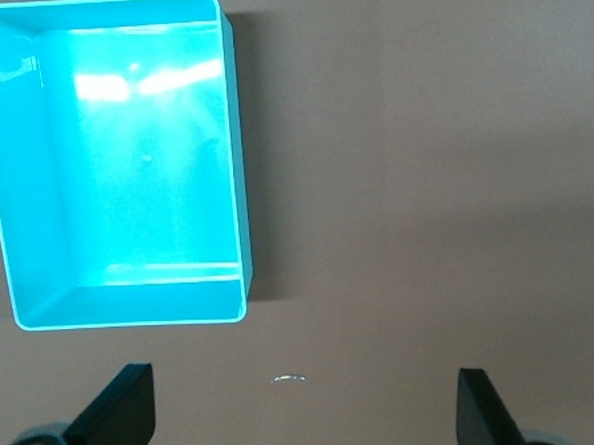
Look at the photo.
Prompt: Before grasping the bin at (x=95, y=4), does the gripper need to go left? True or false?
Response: True.

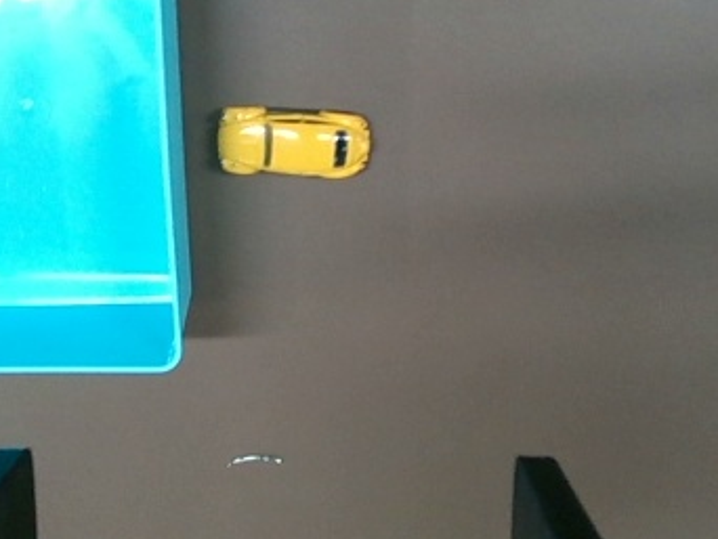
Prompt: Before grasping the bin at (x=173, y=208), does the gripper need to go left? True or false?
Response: True.

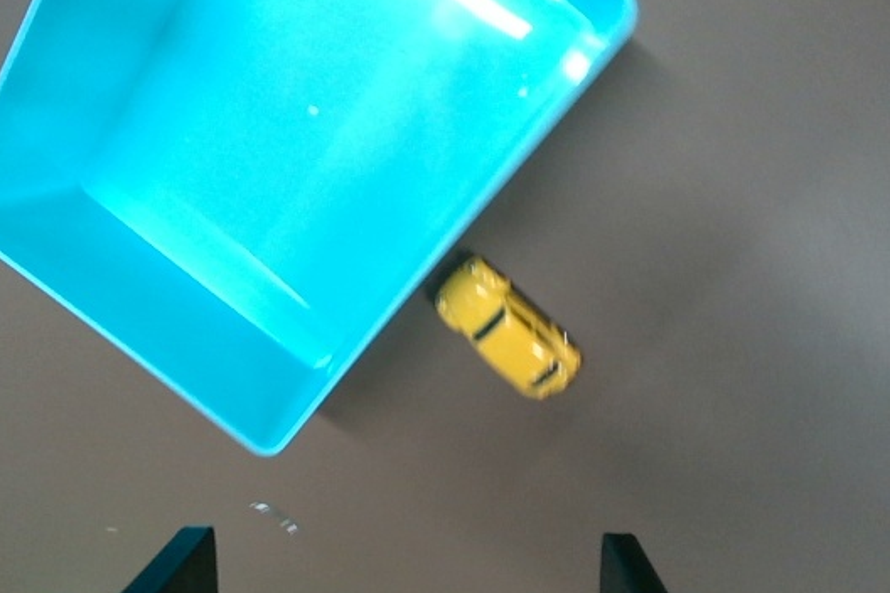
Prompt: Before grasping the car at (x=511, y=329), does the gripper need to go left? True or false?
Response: False.

